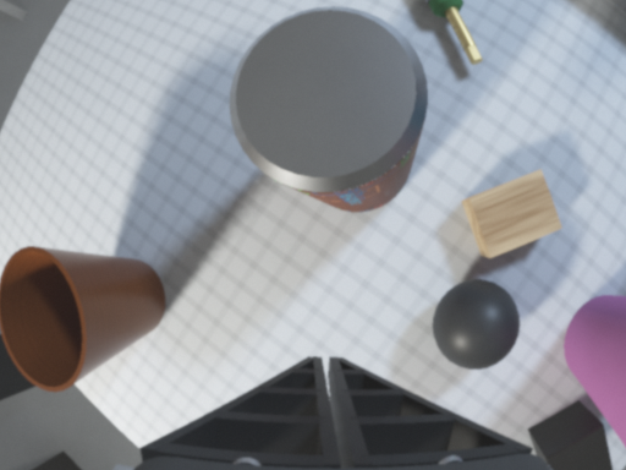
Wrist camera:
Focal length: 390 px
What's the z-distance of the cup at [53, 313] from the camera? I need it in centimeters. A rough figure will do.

Estimated at 22 cm.

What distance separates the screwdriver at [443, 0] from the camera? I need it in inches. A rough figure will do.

I'd say 8 in.

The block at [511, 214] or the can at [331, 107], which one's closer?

That would be the can.

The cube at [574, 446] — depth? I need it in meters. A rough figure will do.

0.17 m or so.

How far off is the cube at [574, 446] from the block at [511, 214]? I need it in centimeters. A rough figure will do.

I get 14 cm.

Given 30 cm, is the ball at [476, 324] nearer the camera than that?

Yes

